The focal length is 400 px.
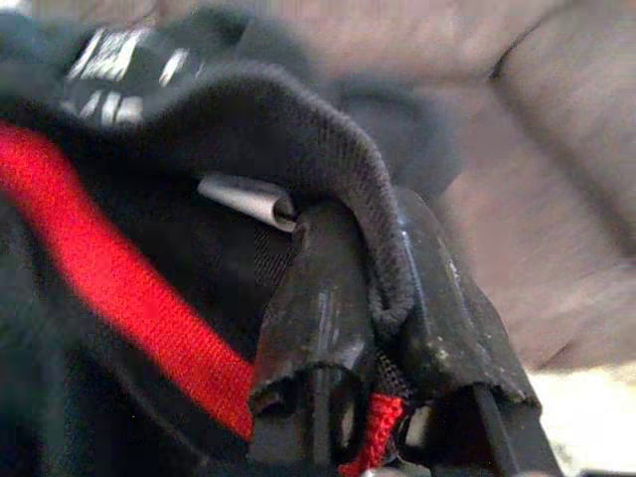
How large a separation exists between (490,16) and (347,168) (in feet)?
2.81

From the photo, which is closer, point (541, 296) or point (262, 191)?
point (262, 191)

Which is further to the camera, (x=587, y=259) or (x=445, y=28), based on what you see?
(x=445, y=28)

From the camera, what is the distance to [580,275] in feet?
1.69

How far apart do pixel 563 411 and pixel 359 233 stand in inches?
37.36

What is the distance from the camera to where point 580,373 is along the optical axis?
0.86 m

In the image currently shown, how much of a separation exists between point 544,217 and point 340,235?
0.58 m

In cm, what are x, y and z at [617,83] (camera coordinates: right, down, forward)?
(43.5, -21.8, 59.2)

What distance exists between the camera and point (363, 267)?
0.06 meters

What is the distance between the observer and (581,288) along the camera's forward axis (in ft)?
1.70

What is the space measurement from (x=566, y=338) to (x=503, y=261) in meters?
0.19

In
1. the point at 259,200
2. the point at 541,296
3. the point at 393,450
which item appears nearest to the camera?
the point at 393,450

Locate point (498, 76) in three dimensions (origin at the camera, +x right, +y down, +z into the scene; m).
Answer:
(0.359, -0.317, 0.812)

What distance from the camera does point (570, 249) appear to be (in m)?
0.53

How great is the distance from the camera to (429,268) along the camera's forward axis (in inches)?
2.38

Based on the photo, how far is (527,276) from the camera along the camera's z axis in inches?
20.35

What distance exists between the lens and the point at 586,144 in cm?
59.4
